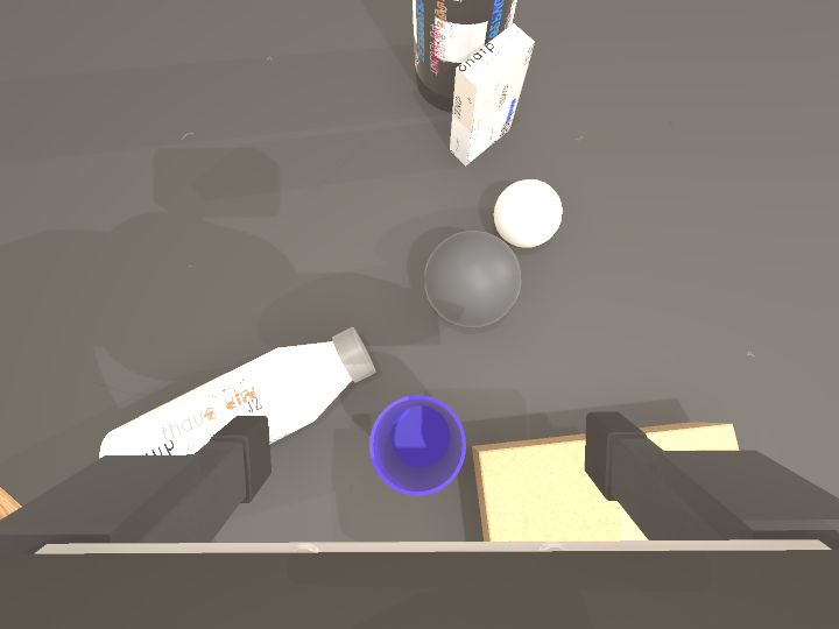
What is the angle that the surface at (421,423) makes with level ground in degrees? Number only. 0
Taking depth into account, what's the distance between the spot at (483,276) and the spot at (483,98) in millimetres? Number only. 102
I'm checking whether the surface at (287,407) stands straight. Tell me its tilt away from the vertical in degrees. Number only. 57
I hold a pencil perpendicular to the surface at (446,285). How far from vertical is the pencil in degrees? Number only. 42
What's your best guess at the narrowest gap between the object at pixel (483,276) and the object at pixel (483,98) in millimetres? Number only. 63
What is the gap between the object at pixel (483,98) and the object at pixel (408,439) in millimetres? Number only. 163
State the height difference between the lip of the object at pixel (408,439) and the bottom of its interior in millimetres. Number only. 68
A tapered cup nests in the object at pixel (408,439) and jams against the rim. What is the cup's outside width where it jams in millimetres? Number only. 40
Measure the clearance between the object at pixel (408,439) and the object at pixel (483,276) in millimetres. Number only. 46
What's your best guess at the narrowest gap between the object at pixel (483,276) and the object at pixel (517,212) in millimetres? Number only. 9
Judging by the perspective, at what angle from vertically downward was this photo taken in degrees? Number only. 13
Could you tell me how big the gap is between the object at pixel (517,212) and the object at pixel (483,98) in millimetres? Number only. 38
